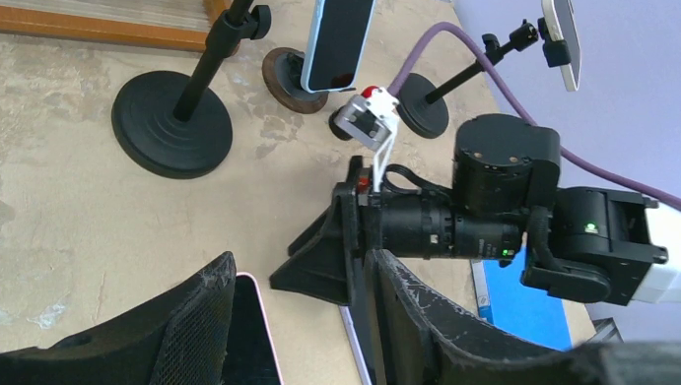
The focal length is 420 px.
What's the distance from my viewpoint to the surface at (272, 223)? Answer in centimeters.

roughly 43.5 cm

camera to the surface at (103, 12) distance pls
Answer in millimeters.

roughly 404 mm

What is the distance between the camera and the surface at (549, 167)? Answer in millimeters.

roughly 270 mm

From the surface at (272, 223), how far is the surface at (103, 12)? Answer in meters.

roughly 0.265 m

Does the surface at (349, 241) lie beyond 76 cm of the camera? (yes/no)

no

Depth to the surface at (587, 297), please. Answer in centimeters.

roughly 30.1 cm

